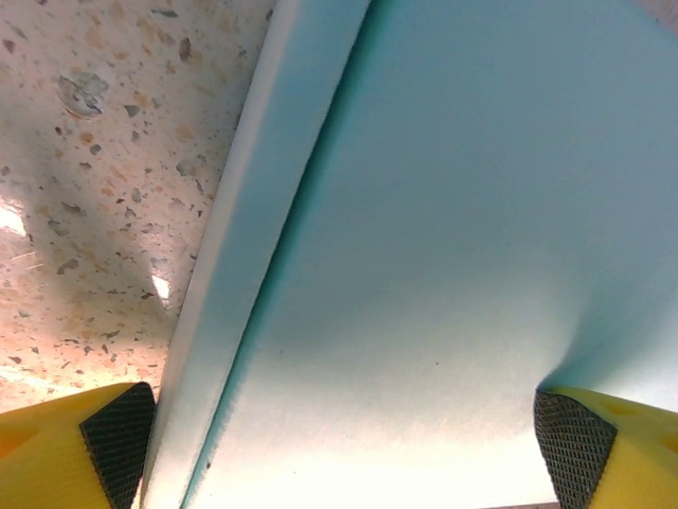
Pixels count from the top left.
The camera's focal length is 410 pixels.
The actual distance between the spot at (360,67) and the spot at (116,67) is close to five centimetres.
The range from the camera to the spot at (446,145) is seven centimetres.
The distance from the camera to the spot at (117,411) is eight centimetres.
Measured point to point, the spot at (82,192) and the spot at (265,354) are five centimetres apart.
